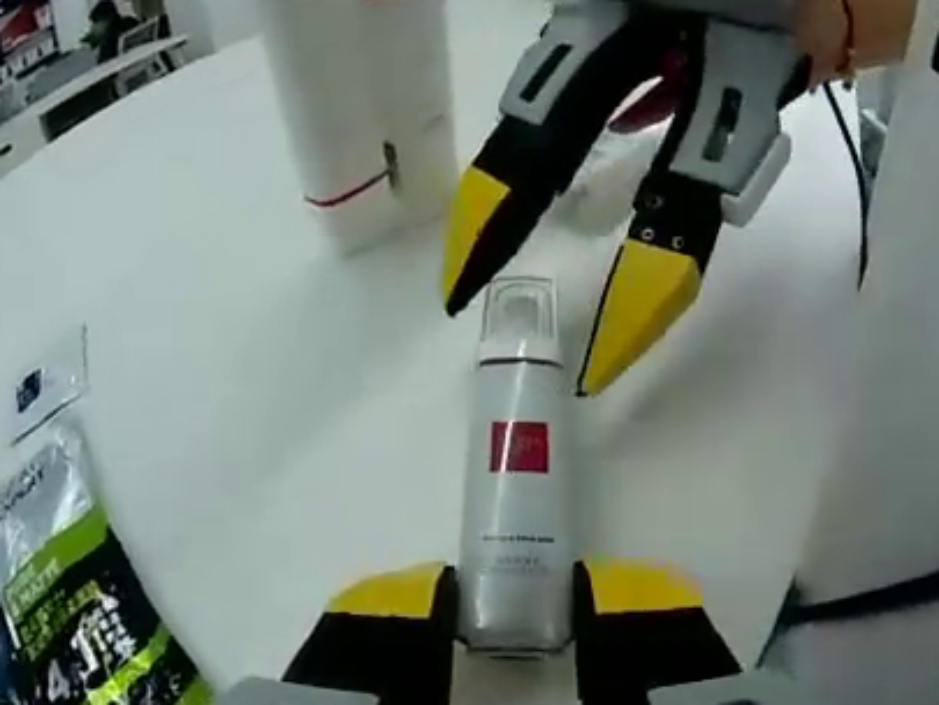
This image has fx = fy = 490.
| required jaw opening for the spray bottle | 2.6 centimetres |
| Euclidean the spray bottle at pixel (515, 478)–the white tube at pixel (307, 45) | 17.3 centimetres |
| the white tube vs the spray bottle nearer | the spray bottle |
